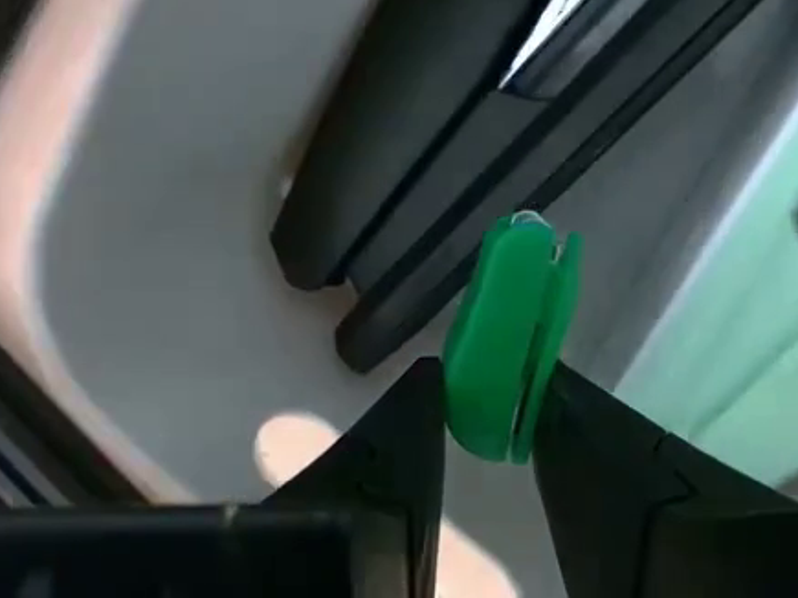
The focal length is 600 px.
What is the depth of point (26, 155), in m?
0.181
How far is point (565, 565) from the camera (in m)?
0.085
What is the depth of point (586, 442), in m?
0.075
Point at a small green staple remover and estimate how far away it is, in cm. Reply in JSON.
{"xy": [507, 334], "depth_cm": 9.3}
